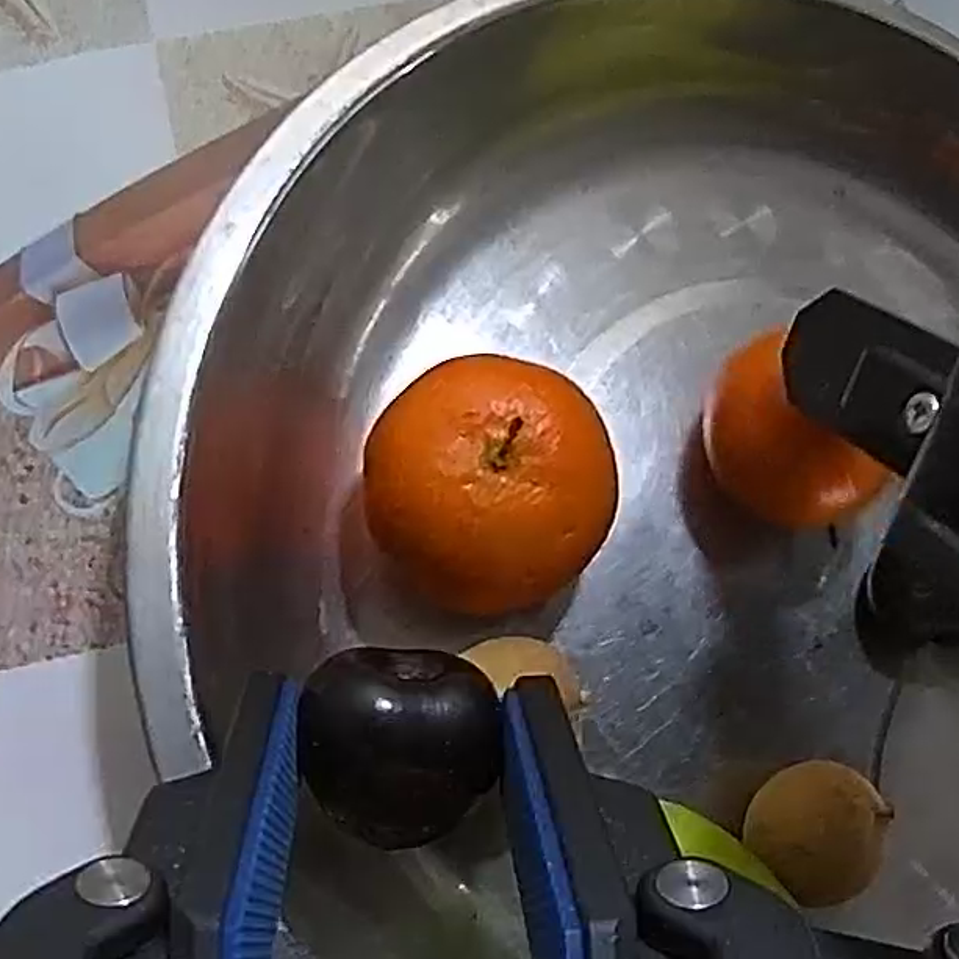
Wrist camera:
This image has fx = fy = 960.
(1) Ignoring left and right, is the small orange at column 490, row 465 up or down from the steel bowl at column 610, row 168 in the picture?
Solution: Down
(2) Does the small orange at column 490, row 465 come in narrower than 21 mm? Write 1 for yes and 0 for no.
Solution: 0
